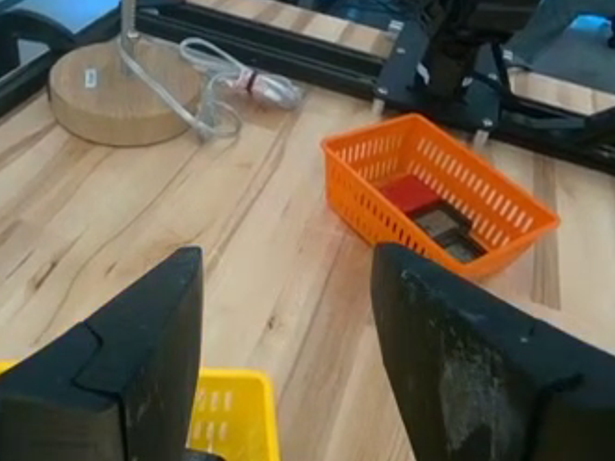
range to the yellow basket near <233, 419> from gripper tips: 22.5 cm.
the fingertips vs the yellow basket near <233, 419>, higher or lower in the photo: Higher.
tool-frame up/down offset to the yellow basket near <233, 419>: Down by 16.9 cm.
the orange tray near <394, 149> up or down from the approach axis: Down.
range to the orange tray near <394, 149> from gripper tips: 44.3 cm.
